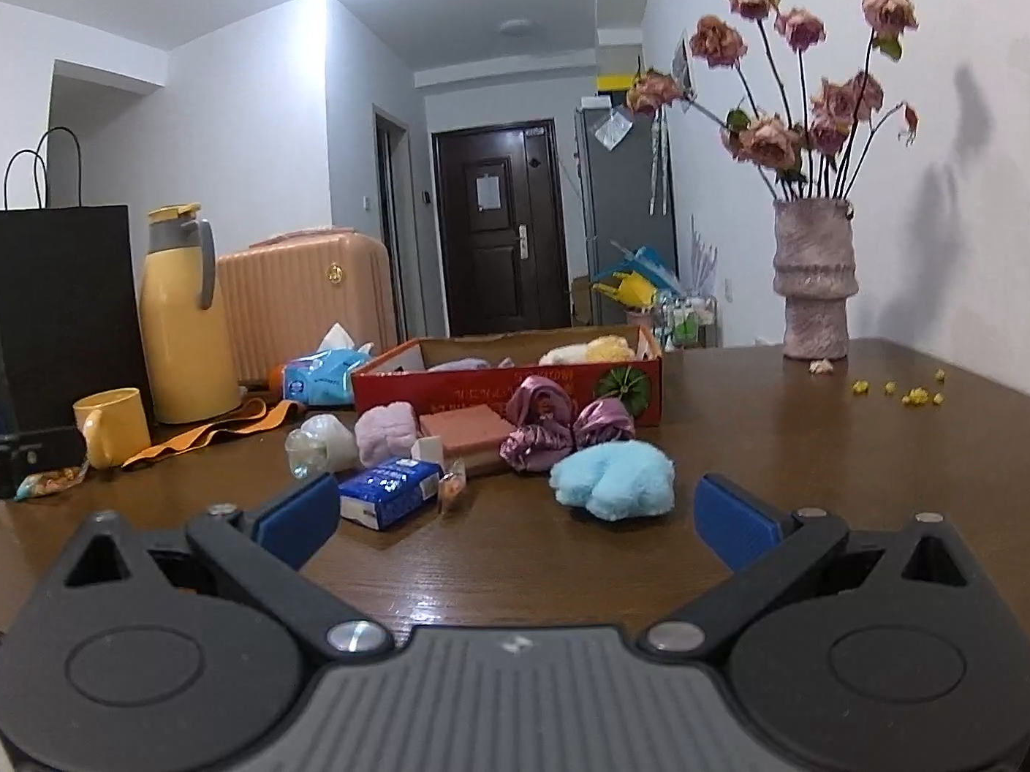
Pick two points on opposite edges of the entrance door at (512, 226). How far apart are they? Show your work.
True size: about 113.2 cm
Endpoints: (443, 232), (562, 222)
Size in the image = sqrt((562 - 443)^2 + (232 - 222)^2) = 119 px
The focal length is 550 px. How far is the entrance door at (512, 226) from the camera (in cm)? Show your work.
Depth = focal length * true size / size in the image = 550 * 113.2 / 119 = 523.2 cm
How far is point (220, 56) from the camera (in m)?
2.807
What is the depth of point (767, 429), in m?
0.484
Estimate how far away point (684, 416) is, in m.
0.556
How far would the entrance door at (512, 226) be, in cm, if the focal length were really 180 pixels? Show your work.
Depth = focal length * true size / size in the image = 180 * 113.2 / 119 = 171.2 cm
